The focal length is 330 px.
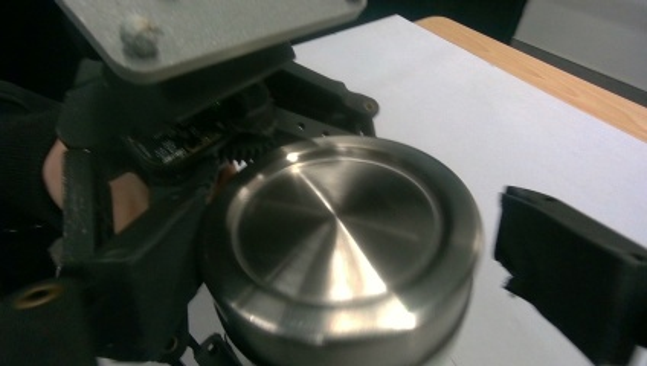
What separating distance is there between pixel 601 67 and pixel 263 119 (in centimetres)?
130.6

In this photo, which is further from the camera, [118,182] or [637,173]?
[637,173]

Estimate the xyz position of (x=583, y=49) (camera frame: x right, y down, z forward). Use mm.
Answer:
(820, -421, 1030)

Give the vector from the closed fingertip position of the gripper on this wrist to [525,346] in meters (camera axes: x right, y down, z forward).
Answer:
(0.119, 0.094, 0.094)

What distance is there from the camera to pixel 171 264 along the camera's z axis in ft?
0.253

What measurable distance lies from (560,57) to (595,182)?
1.040 meters

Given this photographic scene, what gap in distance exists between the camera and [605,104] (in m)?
0.383

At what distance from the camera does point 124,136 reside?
0.084 m

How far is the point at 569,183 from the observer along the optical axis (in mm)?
295

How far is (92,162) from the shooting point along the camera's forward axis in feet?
0.265

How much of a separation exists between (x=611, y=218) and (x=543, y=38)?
1121 mm

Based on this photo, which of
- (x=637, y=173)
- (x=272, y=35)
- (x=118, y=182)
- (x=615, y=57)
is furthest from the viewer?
(x=615, y=57)

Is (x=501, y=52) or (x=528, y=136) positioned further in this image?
(x=501, y=52)

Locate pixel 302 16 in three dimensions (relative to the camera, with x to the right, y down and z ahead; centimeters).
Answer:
(-0.4, -3.5, 6.9)

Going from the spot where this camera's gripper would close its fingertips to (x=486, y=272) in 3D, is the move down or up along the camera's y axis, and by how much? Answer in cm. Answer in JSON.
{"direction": "down", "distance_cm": 5.6}

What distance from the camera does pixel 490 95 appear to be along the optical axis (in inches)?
15.25

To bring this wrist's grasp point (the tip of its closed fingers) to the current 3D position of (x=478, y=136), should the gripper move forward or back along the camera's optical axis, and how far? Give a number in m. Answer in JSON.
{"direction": "forward", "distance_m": 0.229}

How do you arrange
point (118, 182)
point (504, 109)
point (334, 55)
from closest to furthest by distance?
point (118, 182) < point (504, 109) < point (334, 55)

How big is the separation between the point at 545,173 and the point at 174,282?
333 millimetres

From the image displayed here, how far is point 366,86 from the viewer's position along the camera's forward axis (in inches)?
16.00

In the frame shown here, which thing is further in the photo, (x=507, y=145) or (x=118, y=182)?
(x=507, y=145)

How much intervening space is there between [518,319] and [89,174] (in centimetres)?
24.9

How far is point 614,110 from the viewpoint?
0.376m

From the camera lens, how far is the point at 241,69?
7.7 centimetres

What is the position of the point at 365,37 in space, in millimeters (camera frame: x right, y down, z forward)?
(64, -215, 485)

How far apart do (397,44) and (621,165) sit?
0.297m

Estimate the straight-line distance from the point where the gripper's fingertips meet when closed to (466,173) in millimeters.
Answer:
234
